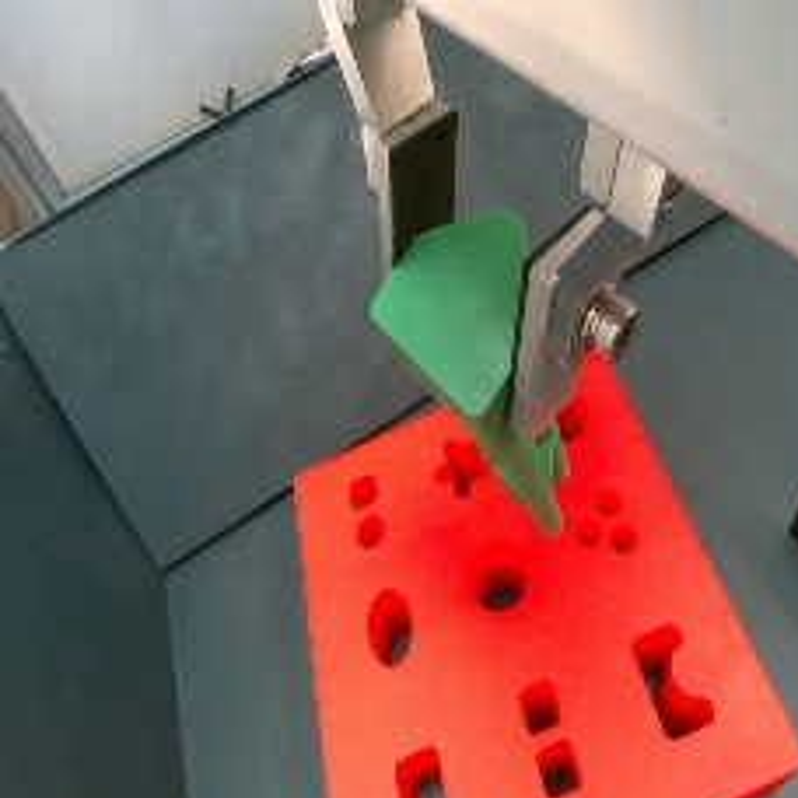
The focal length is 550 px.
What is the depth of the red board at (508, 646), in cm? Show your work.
True size ~ 23.0 cm
Opposite edges: (322, 733), (705, 554)
Size in pixels = sqrt((705 - 322)**2 + (733 - 554)**2) = 423 px
Depth = focal length * true size / size in pixels = 550 * 23.0 / 423 = 29.9 cm
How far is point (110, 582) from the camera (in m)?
0.384
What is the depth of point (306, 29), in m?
0.825
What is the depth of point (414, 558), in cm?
34.5
